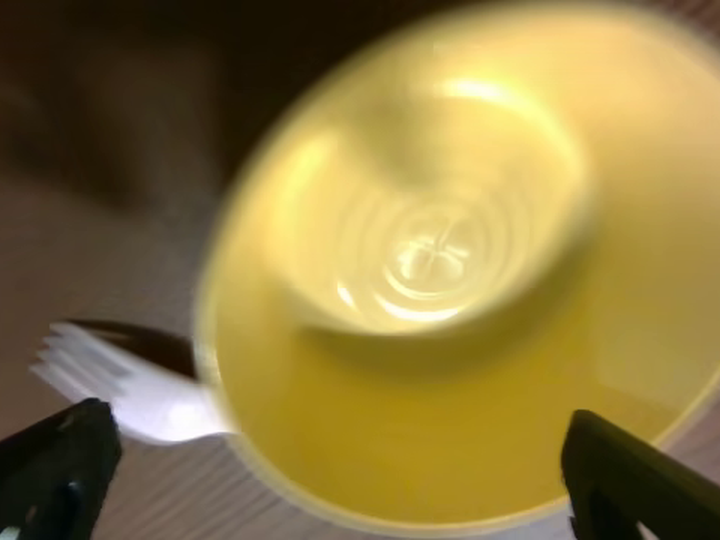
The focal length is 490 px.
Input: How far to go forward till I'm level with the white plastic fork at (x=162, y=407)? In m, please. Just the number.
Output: 0.041
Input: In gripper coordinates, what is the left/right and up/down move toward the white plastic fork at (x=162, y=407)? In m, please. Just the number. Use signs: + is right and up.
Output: (-0.050, -0.026)
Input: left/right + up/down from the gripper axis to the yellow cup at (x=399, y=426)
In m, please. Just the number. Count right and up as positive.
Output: (0.019, -0.028)
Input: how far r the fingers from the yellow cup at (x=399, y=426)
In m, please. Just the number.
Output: 0.050
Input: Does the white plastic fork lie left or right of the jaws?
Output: left
